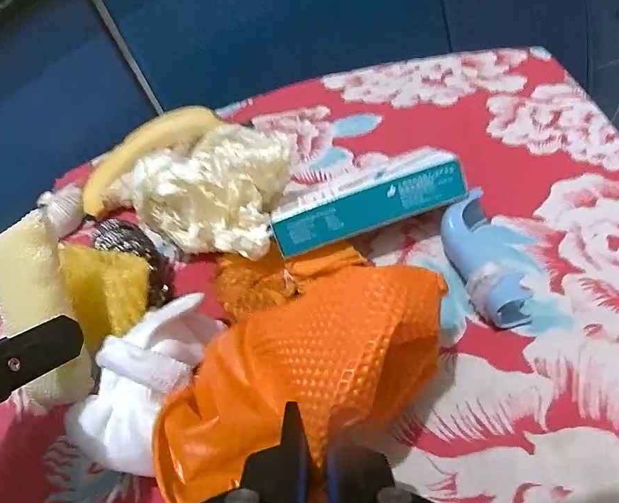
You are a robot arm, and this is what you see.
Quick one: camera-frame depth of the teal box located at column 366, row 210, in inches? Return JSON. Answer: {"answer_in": 7.4}
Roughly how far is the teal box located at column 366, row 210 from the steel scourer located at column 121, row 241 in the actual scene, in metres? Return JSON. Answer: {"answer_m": 0.137}
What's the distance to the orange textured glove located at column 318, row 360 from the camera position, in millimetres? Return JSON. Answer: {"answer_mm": 116}
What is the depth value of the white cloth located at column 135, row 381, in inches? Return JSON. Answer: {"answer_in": 5.8}
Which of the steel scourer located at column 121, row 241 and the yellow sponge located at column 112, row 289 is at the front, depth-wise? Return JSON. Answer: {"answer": "yellow sponge"}
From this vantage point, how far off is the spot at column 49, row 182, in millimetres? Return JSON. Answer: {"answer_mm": 540}
